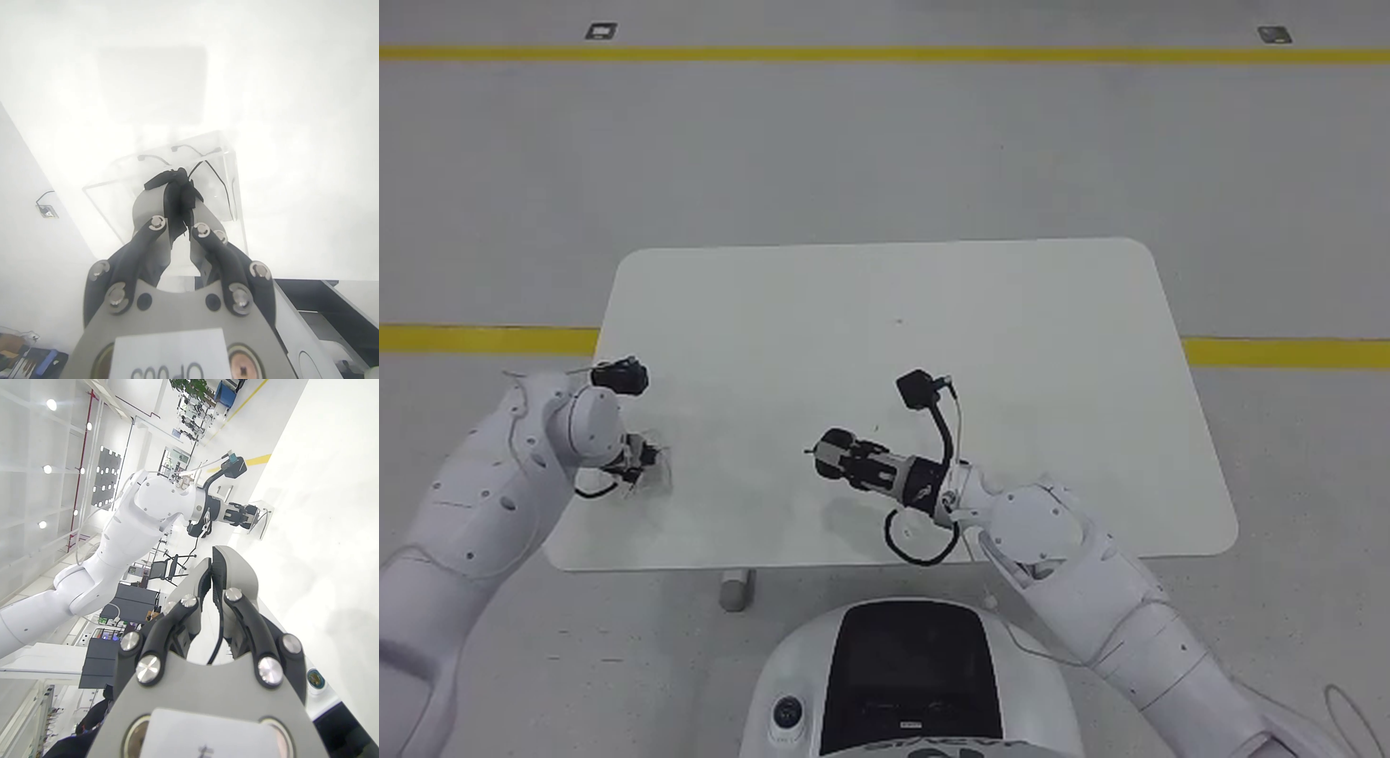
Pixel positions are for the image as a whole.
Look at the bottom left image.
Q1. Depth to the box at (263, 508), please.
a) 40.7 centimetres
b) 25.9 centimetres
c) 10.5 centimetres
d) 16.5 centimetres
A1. a)

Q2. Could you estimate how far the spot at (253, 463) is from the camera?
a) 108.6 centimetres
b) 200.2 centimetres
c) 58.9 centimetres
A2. b)

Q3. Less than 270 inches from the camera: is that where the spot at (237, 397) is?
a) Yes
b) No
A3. a)

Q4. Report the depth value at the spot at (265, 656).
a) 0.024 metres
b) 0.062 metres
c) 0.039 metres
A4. b)

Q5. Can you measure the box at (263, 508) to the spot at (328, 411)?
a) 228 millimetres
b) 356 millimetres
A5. a)

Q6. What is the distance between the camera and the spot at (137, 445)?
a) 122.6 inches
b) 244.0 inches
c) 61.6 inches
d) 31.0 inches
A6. b)

